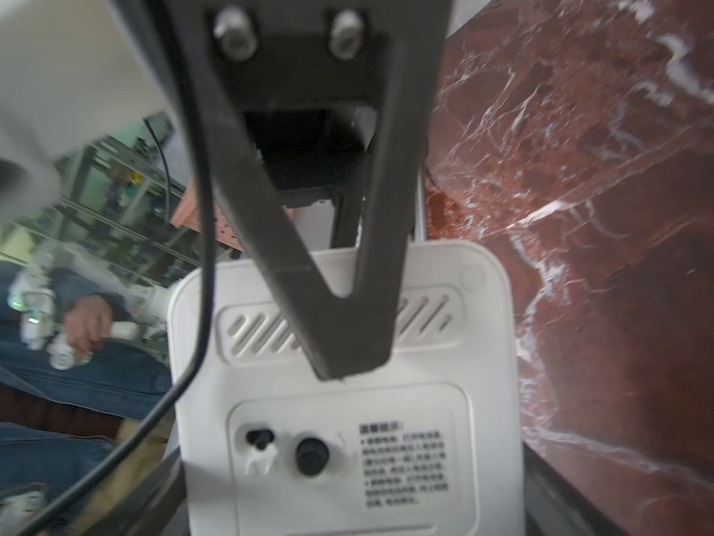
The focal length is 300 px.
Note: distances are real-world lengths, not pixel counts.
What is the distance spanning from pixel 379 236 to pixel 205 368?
0.05 m

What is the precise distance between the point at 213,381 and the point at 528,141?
354 millimetres

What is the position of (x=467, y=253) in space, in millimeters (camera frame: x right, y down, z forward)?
(26, -3, 72)

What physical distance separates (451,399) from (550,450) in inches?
7.30

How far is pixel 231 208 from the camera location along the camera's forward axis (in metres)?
0.05

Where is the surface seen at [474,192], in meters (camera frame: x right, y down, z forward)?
(0.129, -0.077, 0.336)

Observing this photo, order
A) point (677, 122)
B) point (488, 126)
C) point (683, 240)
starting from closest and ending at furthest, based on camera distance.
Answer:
1. point (683, 240)
2. point (677, 122)
3. point (488, 126)

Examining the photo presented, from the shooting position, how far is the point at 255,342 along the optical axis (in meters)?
0.07

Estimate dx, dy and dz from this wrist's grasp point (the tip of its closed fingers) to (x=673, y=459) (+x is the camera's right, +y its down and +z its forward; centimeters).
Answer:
(17.3, 4.5, 7.1)

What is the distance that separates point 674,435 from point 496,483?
175 millimetres

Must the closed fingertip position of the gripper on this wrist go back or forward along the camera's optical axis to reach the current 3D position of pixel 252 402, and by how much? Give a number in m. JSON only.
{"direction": "back", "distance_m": 0.022}

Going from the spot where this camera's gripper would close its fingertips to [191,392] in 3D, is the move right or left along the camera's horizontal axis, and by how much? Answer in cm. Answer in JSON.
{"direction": "left", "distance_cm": 4.0}

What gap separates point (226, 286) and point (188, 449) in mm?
39

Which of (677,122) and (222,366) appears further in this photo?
(677,122)

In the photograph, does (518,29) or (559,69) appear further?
(518,29)

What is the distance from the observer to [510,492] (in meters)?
0.07

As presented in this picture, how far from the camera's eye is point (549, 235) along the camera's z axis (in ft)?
0.86

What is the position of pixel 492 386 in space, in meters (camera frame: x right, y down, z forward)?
(0.033, 0.027, 0.073)

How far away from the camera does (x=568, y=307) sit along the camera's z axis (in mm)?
229

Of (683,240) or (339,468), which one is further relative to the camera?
(683,240)

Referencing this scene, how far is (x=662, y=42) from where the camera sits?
0.866 feet

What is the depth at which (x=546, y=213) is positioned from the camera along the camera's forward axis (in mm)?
271

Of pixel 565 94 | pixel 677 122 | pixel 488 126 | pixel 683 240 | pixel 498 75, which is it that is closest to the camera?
pixel 683 240

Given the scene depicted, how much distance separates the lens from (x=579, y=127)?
28.3 centimetres

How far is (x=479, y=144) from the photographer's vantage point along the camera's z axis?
36.1cm

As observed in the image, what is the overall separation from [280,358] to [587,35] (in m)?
0.44

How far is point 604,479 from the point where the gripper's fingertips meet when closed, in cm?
18.2
